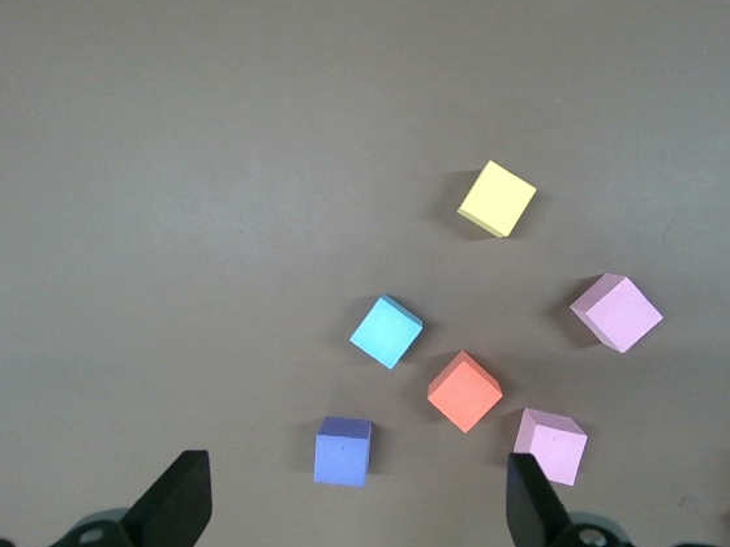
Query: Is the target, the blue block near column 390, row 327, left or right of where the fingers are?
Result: That's right.
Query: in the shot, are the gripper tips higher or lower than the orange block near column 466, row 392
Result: The gripper tips are lower in the shot.
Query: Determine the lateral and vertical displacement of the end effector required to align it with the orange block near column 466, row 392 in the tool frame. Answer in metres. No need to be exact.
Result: Move the gripper 0.10 m to the right and 0.09 m down.
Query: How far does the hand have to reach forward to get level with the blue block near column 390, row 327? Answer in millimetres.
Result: Approx. 410 mm.
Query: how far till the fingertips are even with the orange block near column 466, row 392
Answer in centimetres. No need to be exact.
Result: About 40 cm along the axis.
